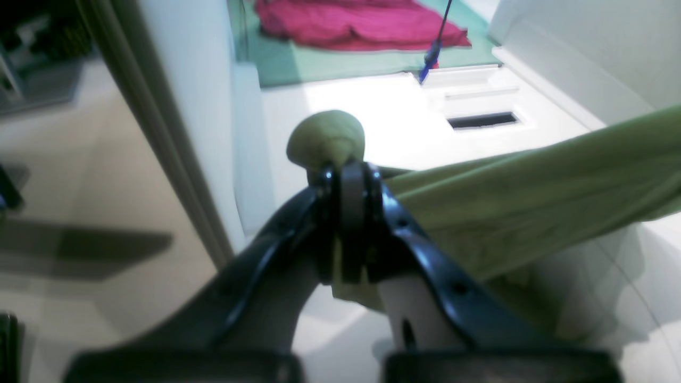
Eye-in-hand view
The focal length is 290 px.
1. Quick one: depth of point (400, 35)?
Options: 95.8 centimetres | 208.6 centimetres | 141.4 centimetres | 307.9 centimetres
95.8 centimetres
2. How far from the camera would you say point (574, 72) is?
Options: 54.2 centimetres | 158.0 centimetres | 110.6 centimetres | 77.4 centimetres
77.4 centimetres
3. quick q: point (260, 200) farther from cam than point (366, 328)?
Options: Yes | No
Yes
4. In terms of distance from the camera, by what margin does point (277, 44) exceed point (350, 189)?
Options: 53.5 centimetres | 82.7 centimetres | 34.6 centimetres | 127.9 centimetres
82.7 centimetres
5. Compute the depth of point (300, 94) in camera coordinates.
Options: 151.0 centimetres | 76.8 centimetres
76.8 centimetres
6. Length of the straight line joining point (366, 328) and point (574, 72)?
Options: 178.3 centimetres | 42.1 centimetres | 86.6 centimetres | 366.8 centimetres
86.6 centimetres
